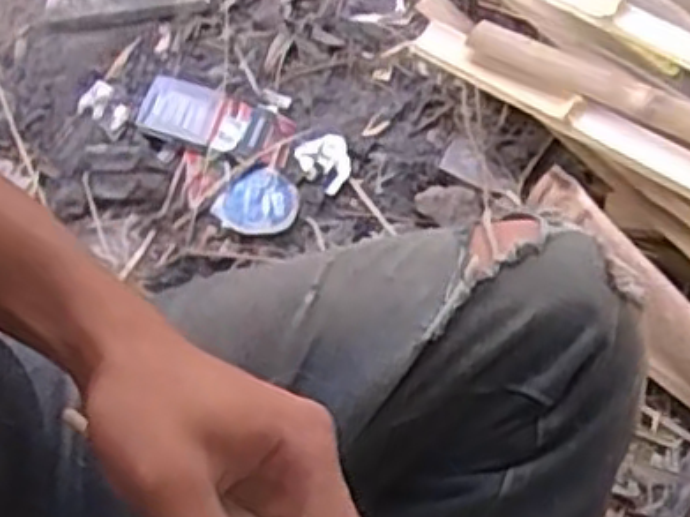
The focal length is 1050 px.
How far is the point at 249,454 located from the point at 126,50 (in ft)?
2.17

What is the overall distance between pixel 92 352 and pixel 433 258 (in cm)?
22.4

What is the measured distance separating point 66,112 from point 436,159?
13.32 inches

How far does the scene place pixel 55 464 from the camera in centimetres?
52.7

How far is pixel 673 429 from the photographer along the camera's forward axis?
78.7 centimetres

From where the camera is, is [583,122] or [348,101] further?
[348,101]

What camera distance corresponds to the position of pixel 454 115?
0.94 metres

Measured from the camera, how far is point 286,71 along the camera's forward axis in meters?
0.96

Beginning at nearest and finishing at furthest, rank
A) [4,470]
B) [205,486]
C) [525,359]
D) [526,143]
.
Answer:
[205,486]
[4,470]
[525,359]
[526,143]

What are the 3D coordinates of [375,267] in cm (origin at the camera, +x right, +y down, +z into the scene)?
(1.6, 0.5, 57.6)

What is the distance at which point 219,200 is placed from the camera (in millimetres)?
898

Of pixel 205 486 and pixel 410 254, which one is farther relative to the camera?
pixel 410 254

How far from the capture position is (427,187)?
896mm

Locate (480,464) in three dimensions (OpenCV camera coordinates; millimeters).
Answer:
(74, 113, 572)

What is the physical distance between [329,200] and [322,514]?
54.2cm

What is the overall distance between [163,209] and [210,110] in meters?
0.10

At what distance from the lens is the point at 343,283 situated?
0.57 metres

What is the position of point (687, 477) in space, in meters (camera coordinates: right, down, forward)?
(0.245, 0.157, 0.756)

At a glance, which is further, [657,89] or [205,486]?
[657,89]

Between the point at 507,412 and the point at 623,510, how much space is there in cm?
25.1

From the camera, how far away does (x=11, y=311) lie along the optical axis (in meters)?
0.42

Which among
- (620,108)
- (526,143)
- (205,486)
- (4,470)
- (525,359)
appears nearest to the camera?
(205,486)

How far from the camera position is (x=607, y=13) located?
2.881ft
